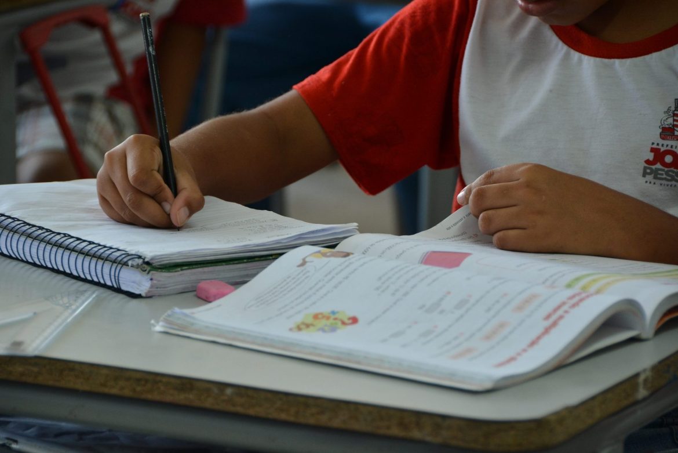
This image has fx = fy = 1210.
Input: Find the true width of the black pencil near (158,104). Report lengths in cm.
Output: 0.6 centimetres
Input: Depth reading at the black pencil near (158,104), in cm?
Output: 91.9 centimetres
